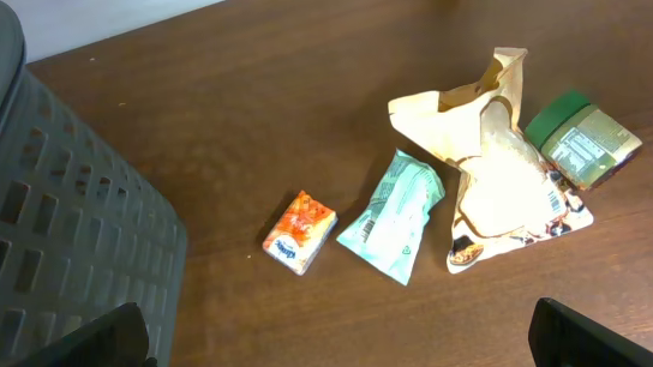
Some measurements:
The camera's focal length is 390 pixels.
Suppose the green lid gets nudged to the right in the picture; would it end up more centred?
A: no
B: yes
A

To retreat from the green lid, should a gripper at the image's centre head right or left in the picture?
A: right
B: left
B

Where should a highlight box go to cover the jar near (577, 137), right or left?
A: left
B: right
B

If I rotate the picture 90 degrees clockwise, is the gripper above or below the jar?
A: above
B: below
A

